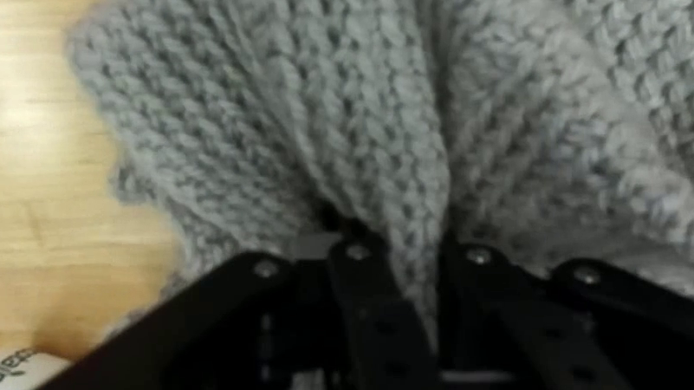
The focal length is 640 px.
the spot at pixel (453, 215) rearward offset from the spot at pixel (258, 13) (cm) ... 2
the spot at pixel (646, 182) depth (cm) ... 13
farthest of the spot at pixel (266, 101) and the spot at pixel (43, 59) ... spot at pixel (43, 59)
